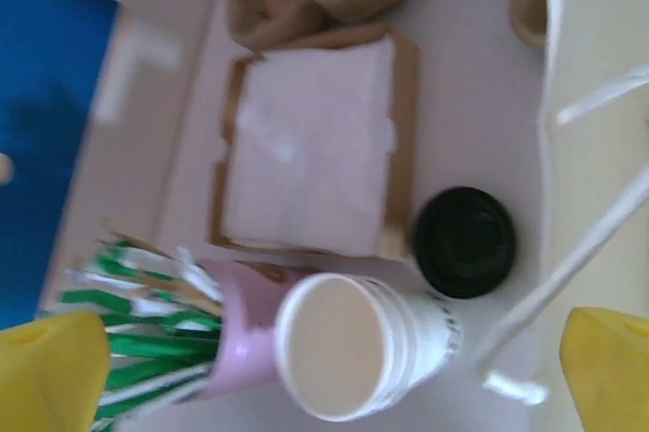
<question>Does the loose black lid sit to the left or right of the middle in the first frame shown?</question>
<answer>right</answer>
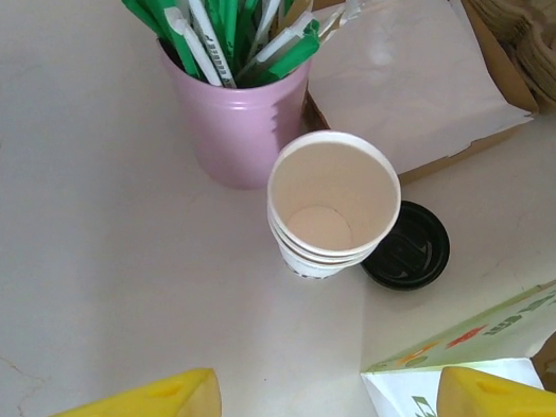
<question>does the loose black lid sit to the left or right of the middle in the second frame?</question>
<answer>right</answer>
